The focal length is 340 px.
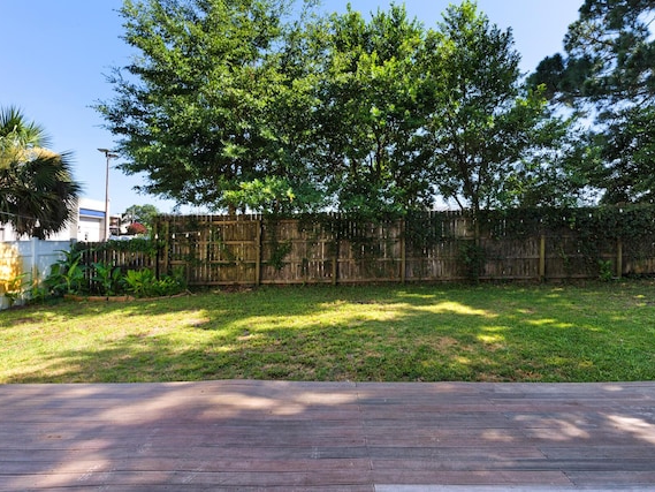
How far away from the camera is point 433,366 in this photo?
314 centimetres

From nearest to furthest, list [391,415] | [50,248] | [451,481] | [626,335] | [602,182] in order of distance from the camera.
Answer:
[451,481], [391,415], [626,335], [50,248], [602,182]

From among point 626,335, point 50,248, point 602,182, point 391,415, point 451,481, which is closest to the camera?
point 451,481

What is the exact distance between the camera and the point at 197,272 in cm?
822

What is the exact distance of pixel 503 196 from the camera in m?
7.61

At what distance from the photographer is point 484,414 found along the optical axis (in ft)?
7.11

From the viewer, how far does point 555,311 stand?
5.22 m

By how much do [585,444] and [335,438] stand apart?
1.37 m

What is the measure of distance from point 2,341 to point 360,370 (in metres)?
4.63

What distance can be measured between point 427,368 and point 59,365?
3610 millimetres

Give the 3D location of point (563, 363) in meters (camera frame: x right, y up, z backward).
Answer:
(2.26, -1.12, -3.17)

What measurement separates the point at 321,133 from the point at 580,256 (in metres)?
6.98

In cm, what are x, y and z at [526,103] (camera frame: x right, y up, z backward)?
(419, 300, -699)

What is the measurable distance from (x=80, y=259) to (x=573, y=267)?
11365 millimetres

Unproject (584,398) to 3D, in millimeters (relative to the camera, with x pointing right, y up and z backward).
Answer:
(1838, -1087, -2367)

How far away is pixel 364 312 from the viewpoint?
542 cm

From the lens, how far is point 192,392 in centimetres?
259

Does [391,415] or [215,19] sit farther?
[215,19]

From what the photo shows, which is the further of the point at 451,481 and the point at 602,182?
the point at 602,182

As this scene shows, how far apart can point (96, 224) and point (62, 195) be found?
71.7ft

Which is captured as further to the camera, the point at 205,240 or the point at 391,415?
the point at 205,240

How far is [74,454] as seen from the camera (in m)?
1.82

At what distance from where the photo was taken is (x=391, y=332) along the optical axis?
14.0 feet
